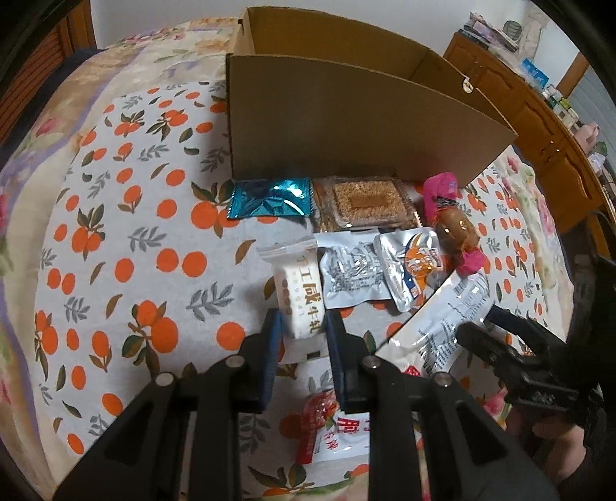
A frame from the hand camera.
[INFO] depth margin the point at 469,193 over the point at 158,159: 3.1 inches
[INFO] camera proximity the point at 242,91 vs the point at 165,232: The point at 242,91
[INFO] distance from camera to the point at 228,147: 8.7 inches
[INFO] depth at the point at 433,289: 8.1 inches
[INFO] the point at 373,272 range from camera: 7.1 inches
